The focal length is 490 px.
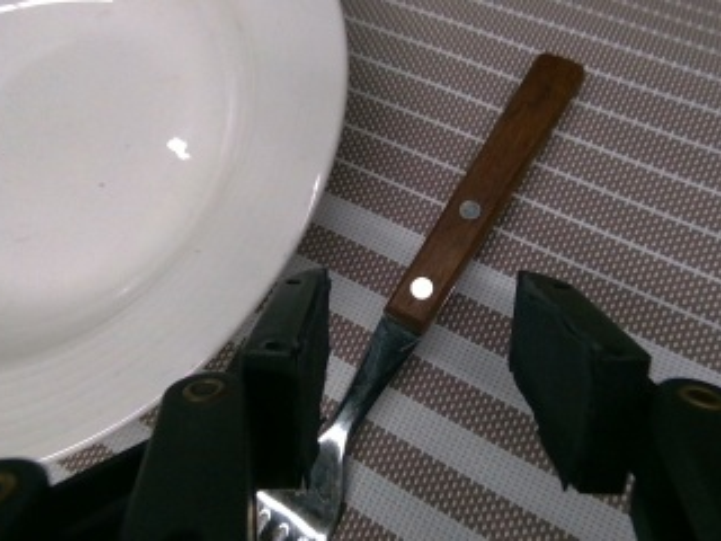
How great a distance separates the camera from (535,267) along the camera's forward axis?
0.497 ft

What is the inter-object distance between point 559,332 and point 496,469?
7.4 cm

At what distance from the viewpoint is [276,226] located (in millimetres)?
133

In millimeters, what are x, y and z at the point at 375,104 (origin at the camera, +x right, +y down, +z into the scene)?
(5, -60, 176)

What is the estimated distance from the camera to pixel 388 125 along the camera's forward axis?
173 mm

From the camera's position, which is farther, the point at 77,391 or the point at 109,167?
the point at 109,167

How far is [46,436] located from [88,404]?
0.012 metres

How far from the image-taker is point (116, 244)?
0.549ft

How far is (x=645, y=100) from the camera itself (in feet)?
0.529

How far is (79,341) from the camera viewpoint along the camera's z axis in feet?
0.470

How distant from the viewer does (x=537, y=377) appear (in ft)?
0.294

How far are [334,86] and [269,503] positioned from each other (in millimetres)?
122

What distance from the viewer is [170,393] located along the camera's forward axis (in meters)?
0.069

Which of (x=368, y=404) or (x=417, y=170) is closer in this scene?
(x=368, y=404)

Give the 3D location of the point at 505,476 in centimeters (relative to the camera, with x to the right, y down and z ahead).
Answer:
(4.1, 5.8, 13.6)

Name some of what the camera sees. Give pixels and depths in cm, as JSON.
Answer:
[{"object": "fork", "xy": [483, 192], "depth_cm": 15.0}, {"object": "white plate", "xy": [88, 192], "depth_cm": 17.5}, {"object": "striped placemat", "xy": [686, 170], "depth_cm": 15.2}]

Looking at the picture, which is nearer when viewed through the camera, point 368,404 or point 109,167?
point 368,404
